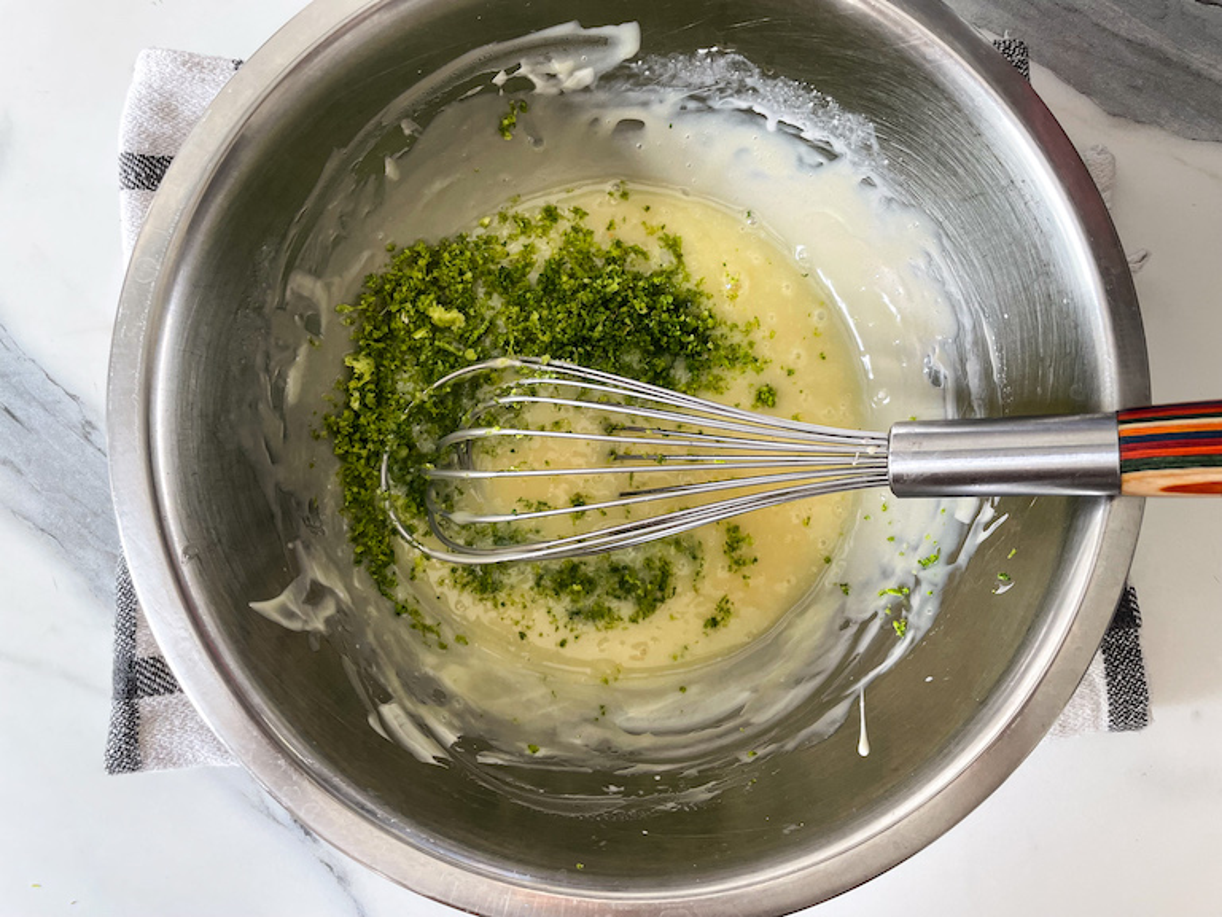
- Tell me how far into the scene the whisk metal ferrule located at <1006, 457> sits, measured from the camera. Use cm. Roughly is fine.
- 33 centimetres
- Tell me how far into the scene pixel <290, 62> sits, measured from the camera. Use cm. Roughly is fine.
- 35 centimetres
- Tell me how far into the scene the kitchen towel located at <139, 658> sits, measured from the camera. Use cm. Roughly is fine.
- 41 centimetres
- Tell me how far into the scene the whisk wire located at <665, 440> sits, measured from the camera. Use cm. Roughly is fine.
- 38 centimetres
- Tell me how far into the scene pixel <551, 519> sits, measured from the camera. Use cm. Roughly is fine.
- 44 centimetres
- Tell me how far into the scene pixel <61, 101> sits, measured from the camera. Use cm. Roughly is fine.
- 43 centimetres
